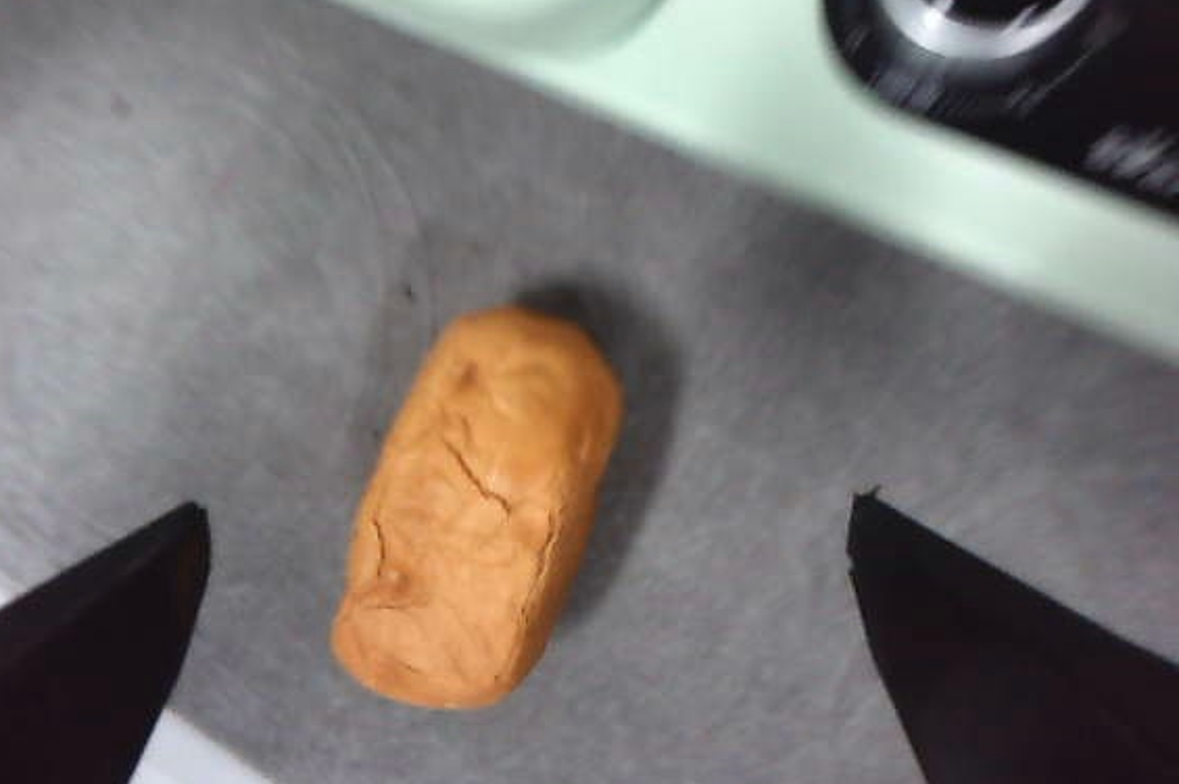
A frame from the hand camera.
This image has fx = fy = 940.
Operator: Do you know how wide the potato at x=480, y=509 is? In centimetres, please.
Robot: 4.9 centimetres
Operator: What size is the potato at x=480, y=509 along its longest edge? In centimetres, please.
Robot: 9.0 centimetres
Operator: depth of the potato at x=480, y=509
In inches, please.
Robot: 7.7 inches
